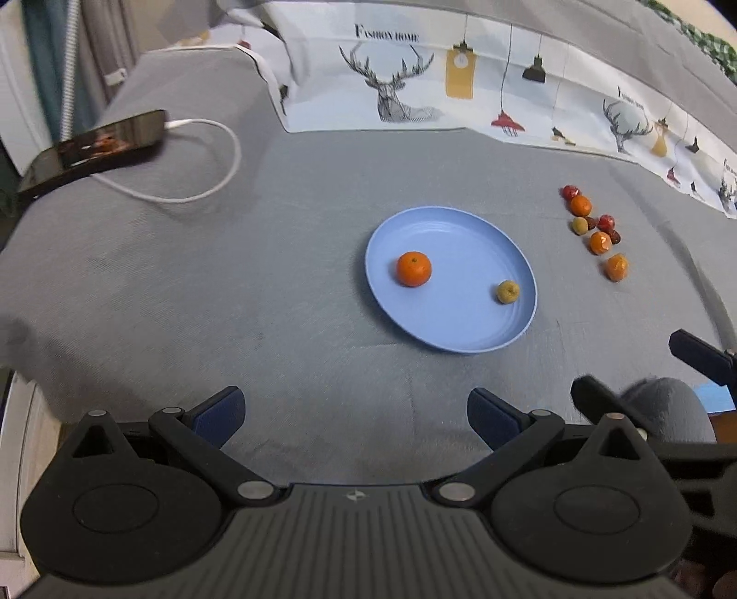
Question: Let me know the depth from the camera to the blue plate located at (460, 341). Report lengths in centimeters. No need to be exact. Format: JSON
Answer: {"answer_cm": 33}

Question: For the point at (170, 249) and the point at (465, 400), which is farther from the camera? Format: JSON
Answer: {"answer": "point at (465, 400)"}

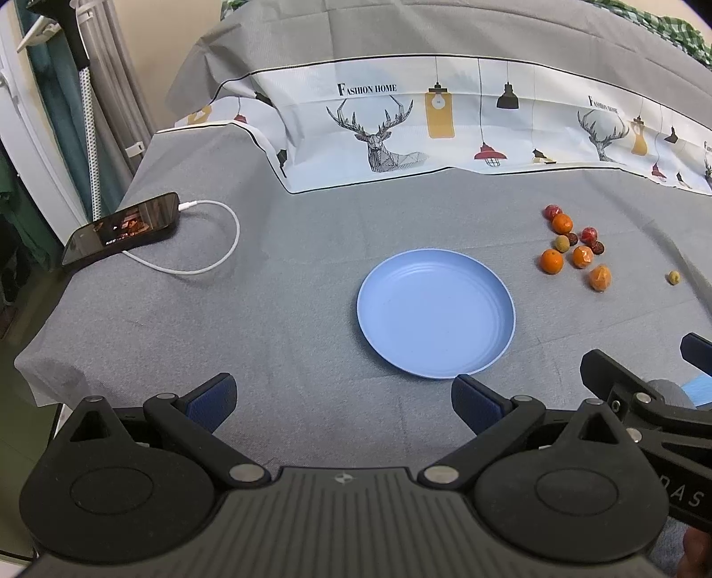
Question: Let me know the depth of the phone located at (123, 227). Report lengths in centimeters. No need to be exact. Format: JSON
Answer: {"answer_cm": 31}

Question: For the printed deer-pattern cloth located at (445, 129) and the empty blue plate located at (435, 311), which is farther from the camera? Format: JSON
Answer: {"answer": "printed deer-pattern cloth"}

